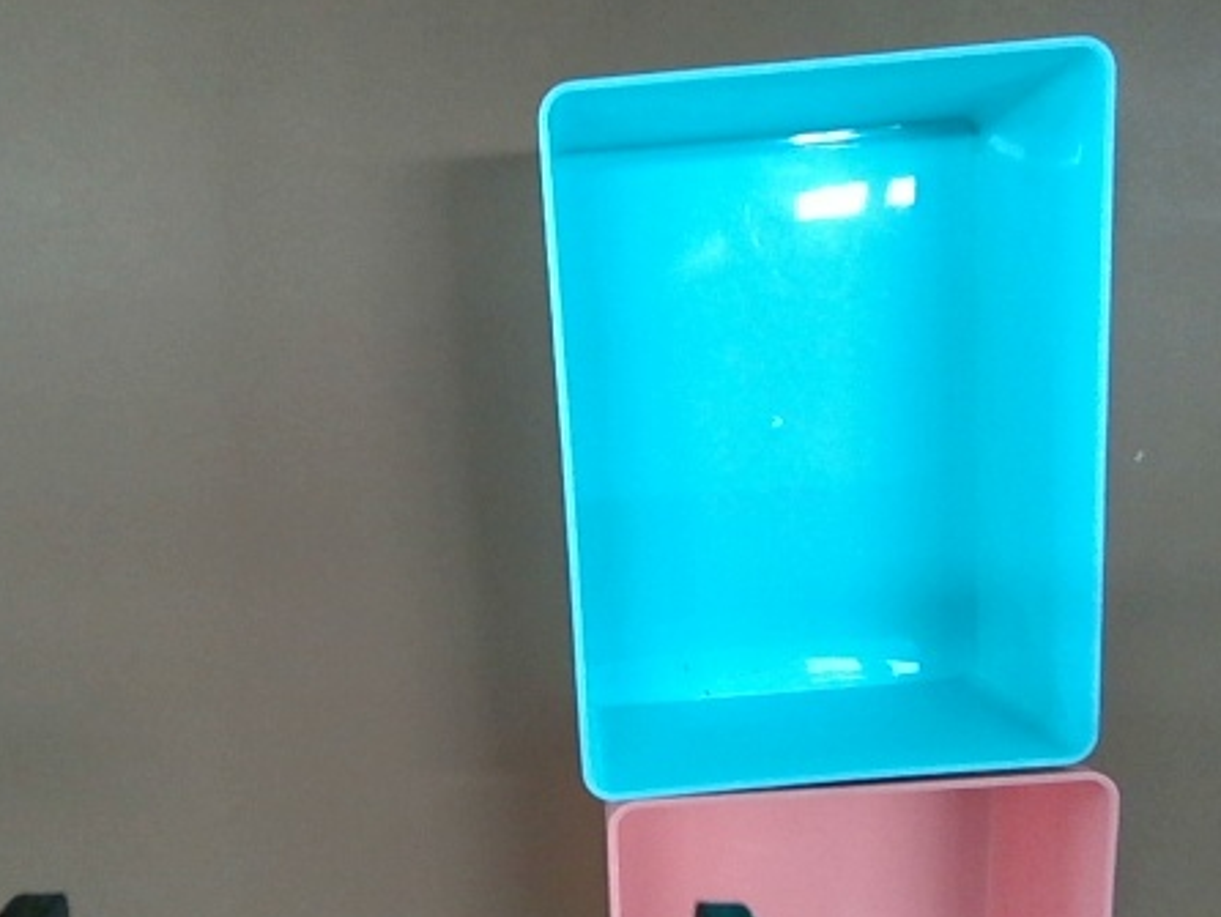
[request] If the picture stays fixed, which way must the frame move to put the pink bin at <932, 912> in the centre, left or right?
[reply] Right
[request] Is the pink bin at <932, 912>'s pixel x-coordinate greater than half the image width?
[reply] Yes
